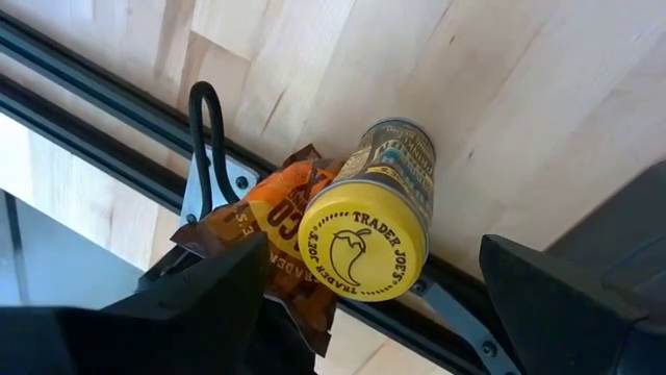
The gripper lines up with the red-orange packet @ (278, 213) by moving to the left.
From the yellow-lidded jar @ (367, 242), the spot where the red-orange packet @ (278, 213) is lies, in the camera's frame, 0.04 metres to the left, 0.01 metres up and 0.04 metres forward.
